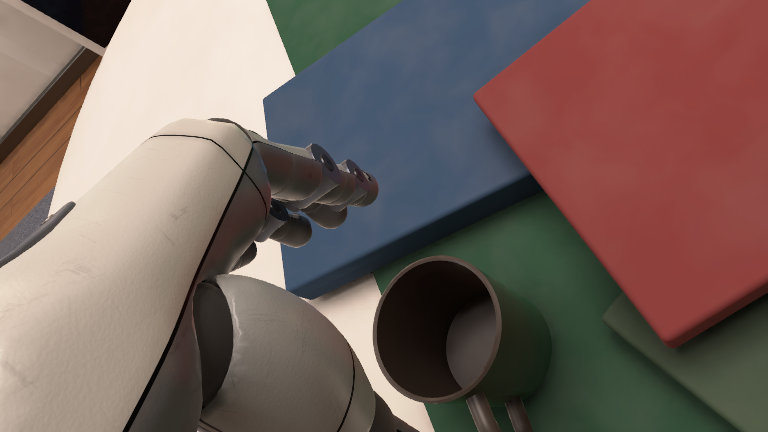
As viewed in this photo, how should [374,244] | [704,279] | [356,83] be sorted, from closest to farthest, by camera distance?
[704,279] < [374,244] < [356,83]

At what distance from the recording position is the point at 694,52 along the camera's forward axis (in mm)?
317

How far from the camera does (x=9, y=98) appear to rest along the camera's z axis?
9.529 ft

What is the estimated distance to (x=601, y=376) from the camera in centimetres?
35.0

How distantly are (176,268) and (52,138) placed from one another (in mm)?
3262

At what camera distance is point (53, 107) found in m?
2.993

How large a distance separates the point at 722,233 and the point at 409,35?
30.4 cm

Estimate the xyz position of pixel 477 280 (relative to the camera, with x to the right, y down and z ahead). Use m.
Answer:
(0.061, 0.042, 0.370)

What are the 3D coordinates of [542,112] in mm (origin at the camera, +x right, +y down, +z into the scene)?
(99, -65, 353)

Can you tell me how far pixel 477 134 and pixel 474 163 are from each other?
23mm

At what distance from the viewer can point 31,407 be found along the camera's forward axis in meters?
0.066

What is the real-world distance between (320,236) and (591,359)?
231 mm

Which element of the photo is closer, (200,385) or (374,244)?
(200,385)

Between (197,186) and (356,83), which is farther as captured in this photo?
(356,83)

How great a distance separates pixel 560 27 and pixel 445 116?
4.24 inches

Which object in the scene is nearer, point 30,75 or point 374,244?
point 374,244

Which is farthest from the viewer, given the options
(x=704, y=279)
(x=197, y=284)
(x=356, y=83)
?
(x=356, y=83)

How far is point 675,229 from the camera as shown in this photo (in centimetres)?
29.1

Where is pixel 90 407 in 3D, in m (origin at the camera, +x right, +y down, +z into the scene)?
(-0.037, 0.024, 0.070)

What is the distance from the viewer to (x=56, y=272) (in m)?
0.081

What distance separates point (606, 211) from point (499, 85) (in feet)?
0.380

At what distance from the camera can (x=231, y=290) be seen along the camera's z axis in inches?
3.91

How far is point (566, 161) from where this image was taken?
13.16 inches
